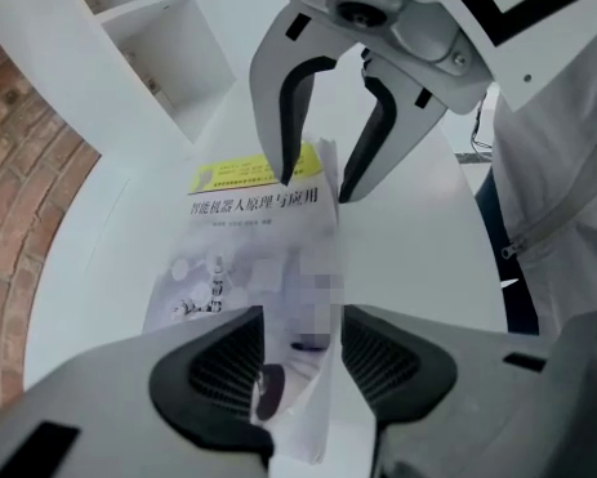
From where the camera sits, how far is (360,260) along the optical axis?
0.138 meters

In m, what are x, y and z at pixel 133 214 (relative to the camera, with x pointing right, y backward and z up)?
(-0.257, -0.247, 0.032)

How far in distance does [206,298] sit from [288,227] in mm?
90

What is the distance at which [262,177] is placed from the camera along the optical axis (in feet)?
0.627

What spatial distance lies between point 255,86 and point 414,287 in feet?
0.525

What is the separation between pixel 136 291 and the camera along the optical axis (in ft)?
0.592

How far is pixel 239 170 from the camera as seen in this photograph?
0.679 feet

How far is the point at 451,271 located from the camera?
0.116 metres

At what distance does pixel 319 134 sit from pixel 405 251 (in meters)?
0.165

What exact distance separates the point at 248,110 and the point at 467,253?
1.150 feet

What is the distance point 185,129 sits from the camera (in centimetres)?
32.2

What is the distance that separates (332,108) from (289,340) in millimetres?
273

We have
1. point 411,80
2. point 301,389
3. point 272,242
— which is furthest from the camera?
point 272,242

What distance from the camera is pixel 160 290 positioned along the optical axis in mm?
169

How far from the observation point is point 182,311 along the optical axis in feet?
0.502

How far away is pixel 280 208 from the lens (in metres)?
0.169

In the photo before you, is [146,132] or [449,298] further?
[146,132]

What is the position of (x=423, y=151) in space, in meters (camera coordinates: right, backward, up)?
(0.125, -0.159, 0.085)

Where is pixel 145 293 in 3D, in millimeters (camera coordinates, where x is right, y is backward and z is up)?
(-164, -176, -62)

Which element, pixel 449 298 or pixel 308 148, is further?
pixel 308 148

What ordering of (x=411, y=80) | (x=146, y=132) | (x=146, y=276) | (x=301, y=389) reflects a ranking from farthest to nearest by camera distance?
(x=146, y=132) > (x=146, y=276) > (x=301, y=389) > (x=411, y=80)

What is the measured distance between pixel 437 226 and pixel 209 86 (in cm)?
55.8

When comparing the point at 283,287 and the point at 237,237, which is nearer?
the point at 283,287
